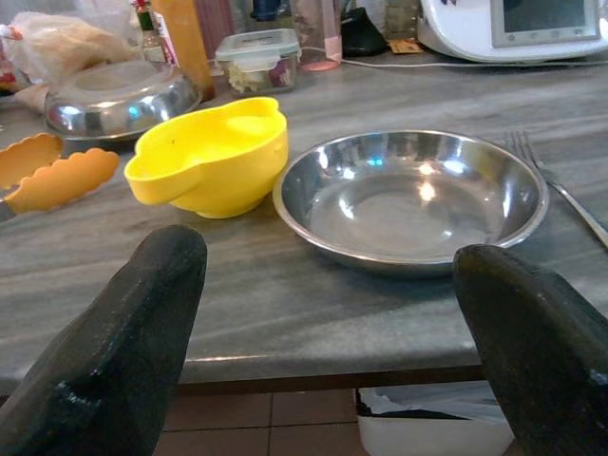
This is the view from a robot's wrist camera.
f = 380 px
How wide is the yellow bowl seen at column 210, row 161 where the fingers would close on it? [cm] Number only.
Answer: 10.3
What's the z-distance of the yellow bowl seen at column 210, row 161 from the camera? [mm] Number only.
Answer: 229
